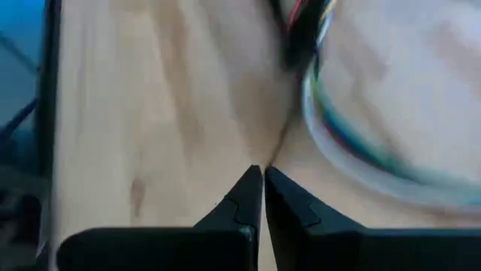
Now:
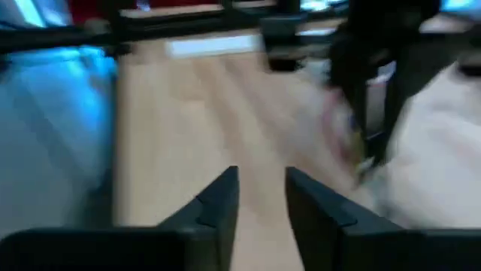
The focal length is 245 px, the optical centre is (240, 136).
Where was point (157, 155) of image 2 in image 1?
[107, 67]
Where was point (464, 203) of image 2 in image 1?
[450, 107]
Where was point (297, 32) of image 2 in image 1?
moved
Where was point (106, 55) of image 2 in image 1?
out of view
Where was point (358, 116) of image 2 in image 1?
moved
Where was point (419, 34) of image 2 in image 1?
out of view
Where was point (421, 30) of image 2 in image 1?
out of view
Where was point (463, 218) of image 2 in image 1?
[440, 124]
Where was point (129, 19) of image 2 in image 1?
out of view
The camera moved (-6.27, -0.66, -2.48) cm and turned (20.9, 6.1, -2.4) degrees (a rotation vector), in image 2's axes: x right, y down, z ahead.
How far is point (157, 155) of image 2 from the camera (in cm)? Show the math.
Match in image 1: (107, 67)
Lens distortion: small
Corrected for the turn = (107, 67) rotated by (-20.9, -6.1, 2.4) degrees = (78, 151)
Parallax in x = 78 - 157 = -79 px
Pixels from centre = 78 - 240 = -162 px
Depth = (focal length × move right - pixels from centre × move ahead) / parallax = (245 × (-6.27) - (-162) × (-2.48)) / (-79) = (-1536.15 - 401.76) / (-79) = -1937.91 / (-79) = 24.5 cm
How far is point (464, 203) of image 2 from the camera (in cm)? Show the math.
Match in image 1: (450, 107)
Lens distortion: small
Corrected for the turn = (450, 107) rotated by (-20.9, -6.1, 2.4) degrees = (413, 205)
Parallax in x = 413 - 464 = -51 px
Pixels from centre = 413 - 240 = 173 px
Depth = (focal length × move right - pixels from centre × move ahead) / parallax = (245 × (-6.27) - 173 × (-2.48)) / (-51) = (-1536.15 - (-429.04)) / (-51) = -1107.11 / (-51) = 21.7 cm
